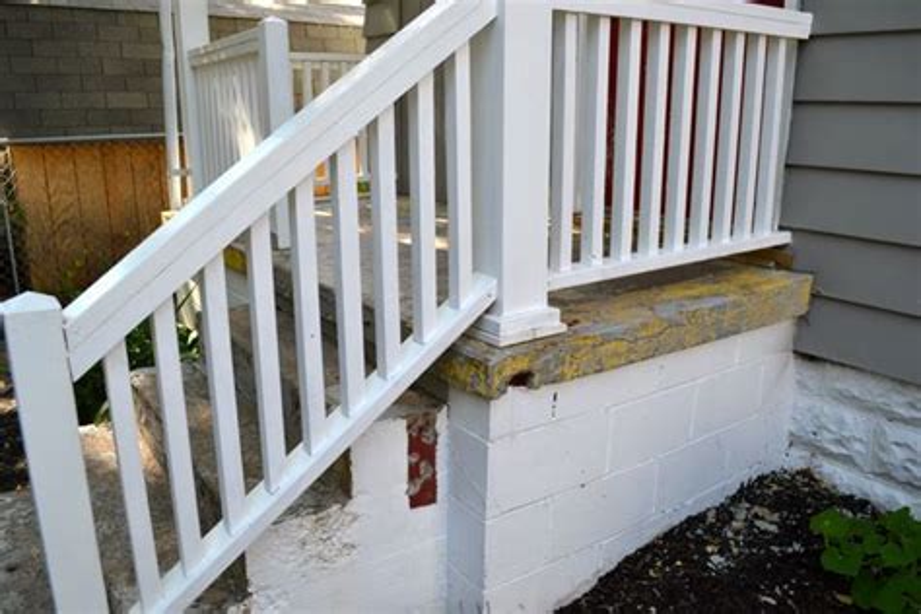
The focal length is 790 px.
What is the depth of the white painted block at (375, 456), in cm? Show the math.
Opposite edges: (382, 419), (382, 499)
Actual span ≈ 18.4 cm
Span in pixels = 499 - 419 = 80 px
Distance = focal length * actual span / span in pixels = 790 * 18.4 / 80 = 181.7 cm
